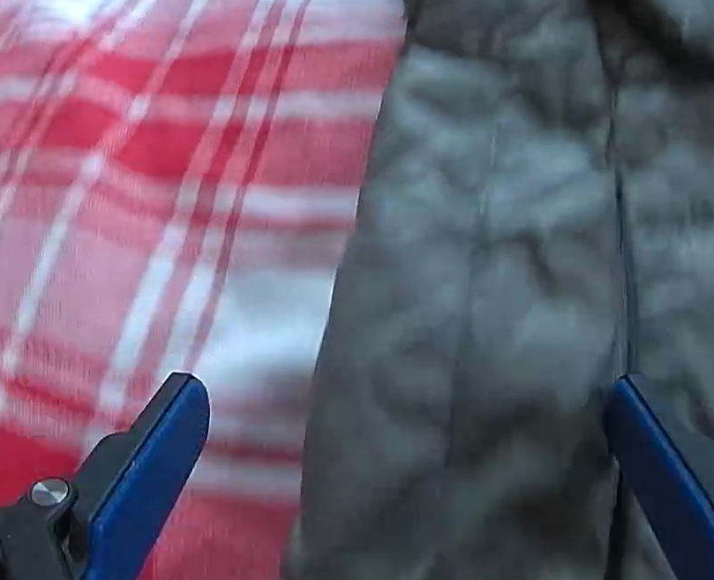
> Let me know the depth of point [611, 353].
106 millimetres
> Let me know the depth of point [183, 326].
150 millimetres
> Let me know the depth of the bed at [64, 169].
186 millimetres
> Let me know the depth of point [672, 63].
141 millimetres
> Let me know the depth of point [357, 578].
93 millimetres
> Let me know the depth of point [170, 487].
96 millimetres
